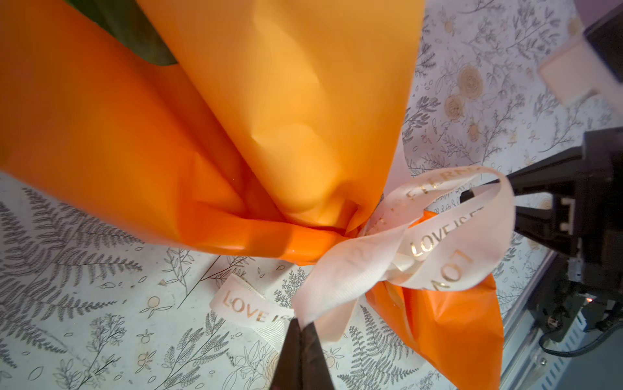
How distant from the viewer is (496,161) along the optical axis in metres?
0.275

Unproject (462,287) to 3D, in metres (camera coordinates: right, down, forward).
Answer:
(0.082, 0.039, 0.110)

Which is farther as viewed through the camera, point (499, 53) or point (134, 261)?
point (499, 53)

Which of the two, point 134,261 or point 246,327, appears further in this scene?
point 246,327

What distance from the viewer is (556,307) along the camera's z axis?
0.942 feet

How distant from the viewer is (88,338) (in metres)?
0.164

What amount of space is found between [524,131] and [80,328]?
51.1 centimetres

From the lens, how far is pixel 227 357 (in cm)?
19.0

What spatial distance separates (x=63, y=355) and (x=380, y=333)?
0.886 feet

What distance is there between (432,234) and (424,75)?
0.673 ft

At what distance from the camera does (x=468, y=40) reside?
0.264m

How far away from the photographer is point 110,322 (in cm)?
16.7

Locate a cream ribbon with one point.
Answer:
[340, 266]

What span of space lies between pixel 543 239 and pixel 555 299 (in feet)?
0.675

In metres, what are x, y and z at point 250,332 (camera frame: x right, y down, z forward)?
(-0.045, 0.107, 0.195)

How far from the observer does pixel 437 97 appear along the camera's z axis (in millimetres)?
251

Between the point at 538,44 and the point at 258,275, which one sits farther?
the point at 538,44

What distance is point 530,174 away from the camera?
17.0 cm
